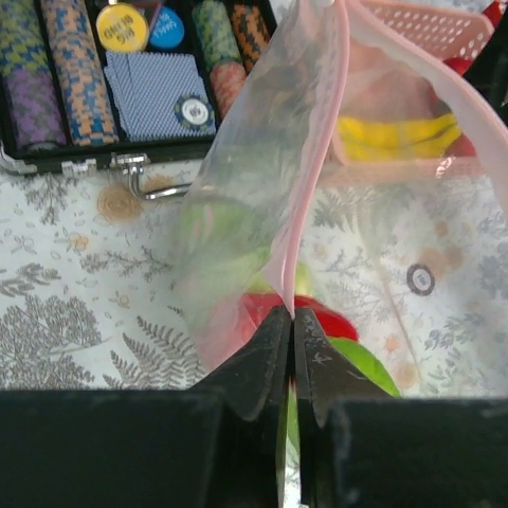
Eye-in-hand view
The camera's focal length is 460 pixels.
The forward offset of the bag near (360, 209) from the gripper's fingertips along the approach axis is 315 mm.
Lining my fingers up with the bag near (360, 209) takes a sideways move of 76 mm right.
